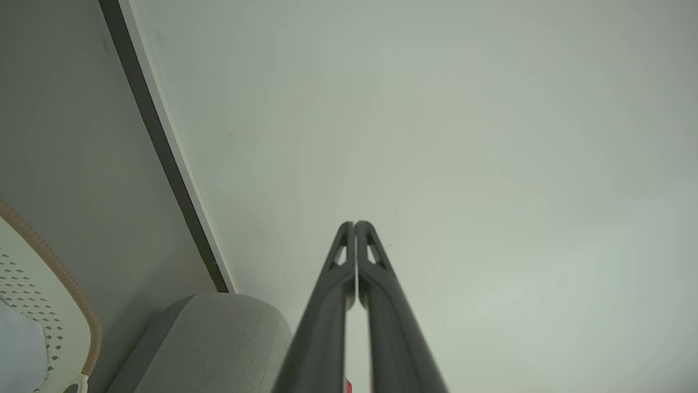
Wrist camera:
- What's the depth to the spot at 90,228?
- 19.4 in
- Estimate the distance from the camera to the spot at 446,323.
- 40.4 in
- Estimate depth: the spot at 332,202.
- 28.7 in
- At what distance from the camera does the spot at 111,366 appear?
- 20.8 in
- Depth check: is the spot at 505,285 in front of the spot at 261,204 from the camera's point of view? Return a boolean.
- false
